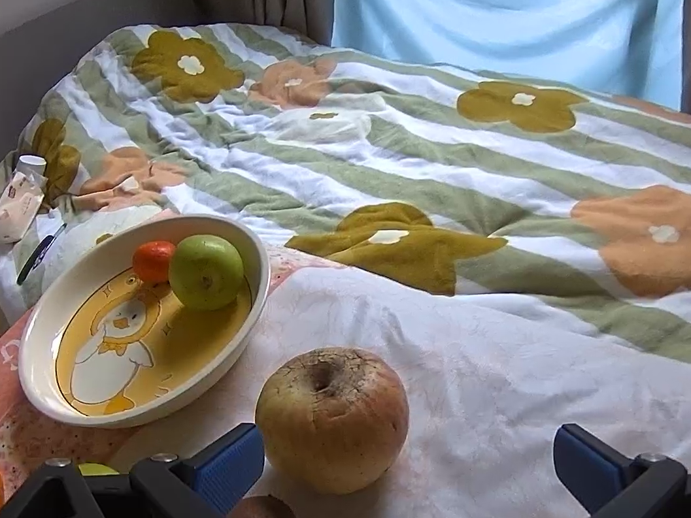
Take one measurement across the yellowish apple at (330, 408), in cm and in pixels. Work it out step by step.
True size ≈ 7.2 cm
Edges: (312, 350), (356, 490)
Size in pixels = √((356 − 312)² + (490 − 350)²) = 147 px
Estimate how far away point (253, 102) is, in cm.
111.3
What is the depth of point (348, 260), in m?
0.643
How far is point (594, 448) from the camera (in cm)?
11.2
